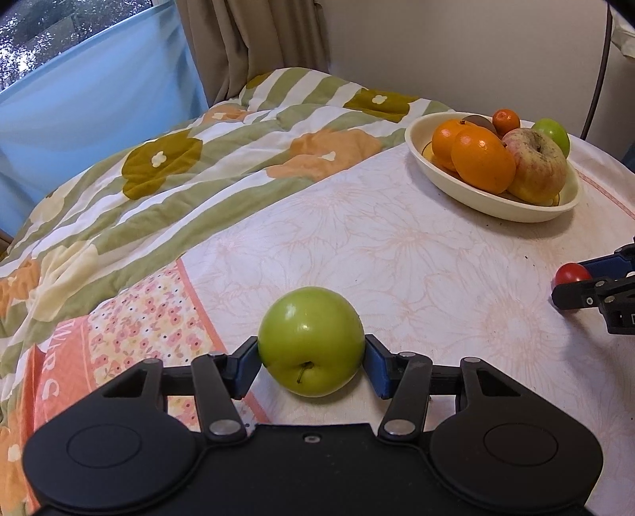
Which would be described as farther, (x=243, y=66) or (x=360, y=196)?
(x=243, y=66)

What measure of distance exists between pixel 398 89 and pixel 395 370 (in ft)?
4.17

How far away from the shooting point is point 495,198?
18.9cm

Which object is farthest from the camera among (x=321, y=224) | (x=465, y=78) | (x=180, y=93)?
(x=180, y=93)

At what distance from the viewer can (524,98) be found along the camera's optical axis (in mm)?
634

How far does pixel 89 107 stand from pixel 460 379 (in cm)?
141.8

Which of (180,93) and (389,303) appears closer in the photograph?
(389,303)

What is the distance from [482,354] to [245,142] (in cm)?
70.1

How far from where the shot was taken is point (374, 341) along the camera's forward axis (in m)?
0.13

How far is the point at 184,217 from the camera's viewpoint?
0.58m

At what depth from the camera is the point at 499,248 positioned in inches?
7.93

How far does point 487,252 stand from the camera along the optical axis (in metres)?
0.20

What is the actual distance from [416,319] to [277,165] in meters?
0.57

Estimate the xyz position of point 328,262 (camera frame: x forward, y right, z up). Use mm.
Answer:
(215, 11, 9)

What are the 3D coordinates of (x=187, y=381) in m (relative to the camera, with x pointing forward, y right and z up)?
(0.093, -0.044, -0.037)

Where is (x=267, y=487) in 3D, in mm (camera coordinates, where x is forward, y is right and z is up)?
(44, -8, -39)

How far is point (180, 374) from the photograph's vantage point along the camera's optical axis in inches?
3.67

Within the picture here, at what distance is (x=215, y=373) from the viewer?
89 mm

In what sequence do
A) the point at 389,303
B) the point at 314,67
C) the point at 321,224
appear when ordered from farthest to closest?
the point at 314,67
the point at 321,224
the point at 389,303

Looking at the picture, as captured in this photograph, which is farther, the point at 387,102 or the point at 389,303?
the point at 387,102

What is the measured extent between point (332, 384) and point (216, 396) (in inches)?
2.56

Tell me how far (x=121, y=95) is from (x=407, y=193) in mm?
1292

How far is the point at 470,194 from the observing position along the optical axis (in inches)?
8.03
